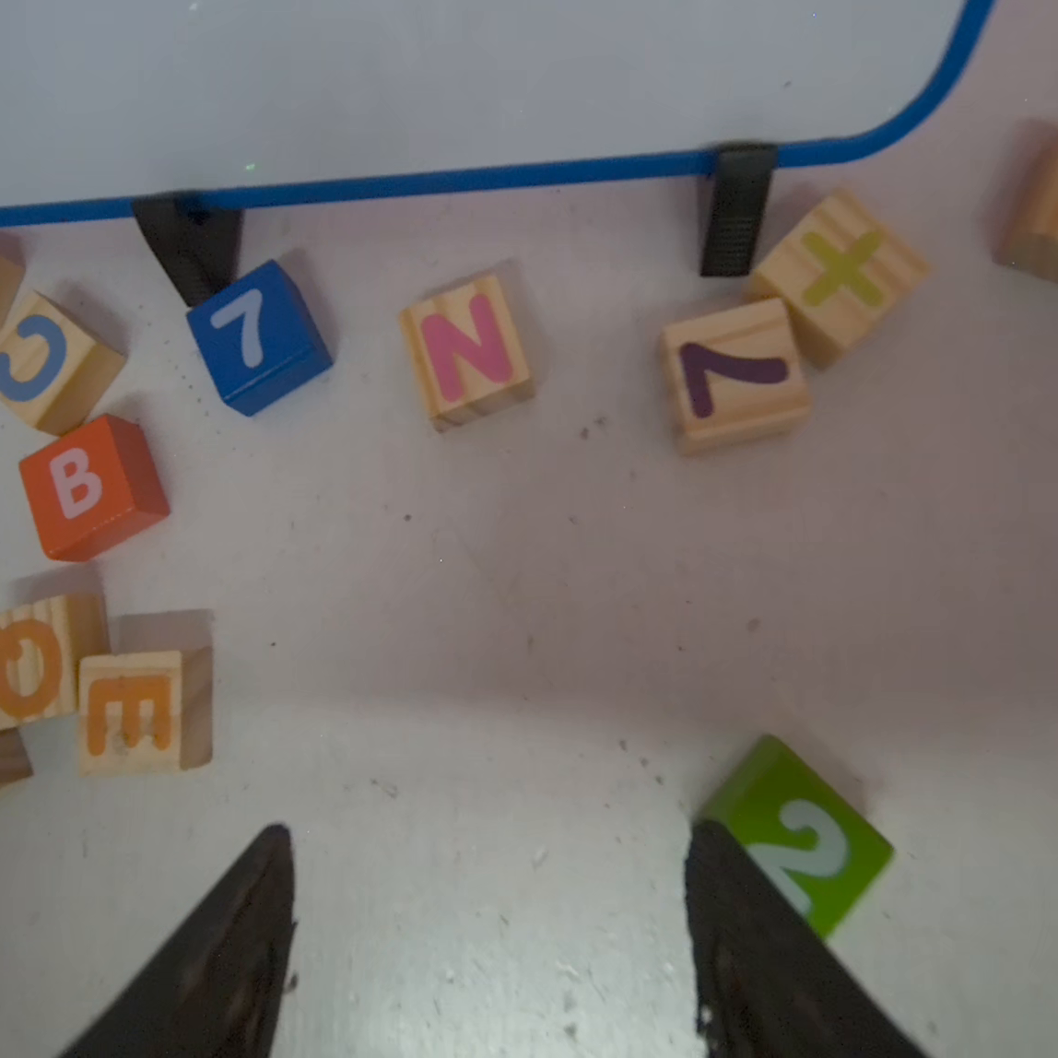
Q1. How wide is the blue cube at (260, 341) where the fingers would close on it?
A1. That'd be about 3.2 cm.

